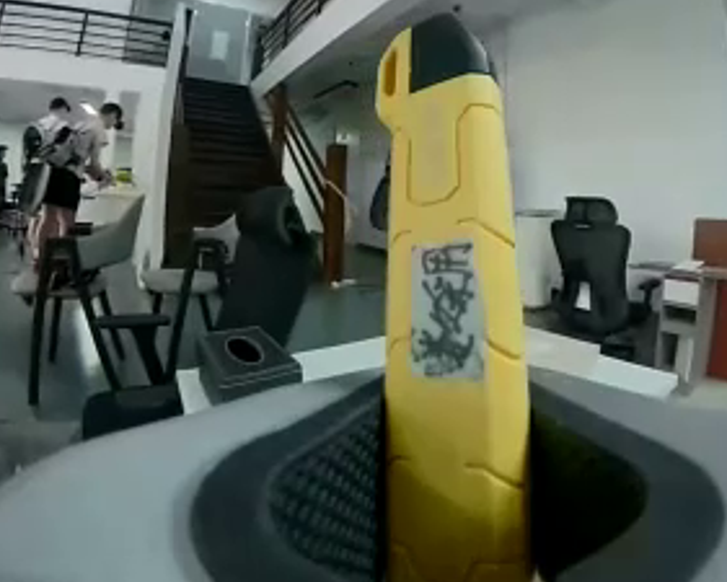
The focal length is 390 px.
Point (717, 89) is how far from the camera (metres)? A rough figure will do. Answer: 1.55
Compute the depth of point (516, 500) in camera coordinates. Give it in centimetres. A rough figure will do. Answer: 8
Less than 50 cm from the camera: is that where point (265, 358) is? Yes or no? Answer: no
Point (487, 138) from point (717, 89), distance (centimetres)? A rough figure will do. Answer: 282
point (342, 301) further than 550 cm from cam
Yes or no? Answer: no
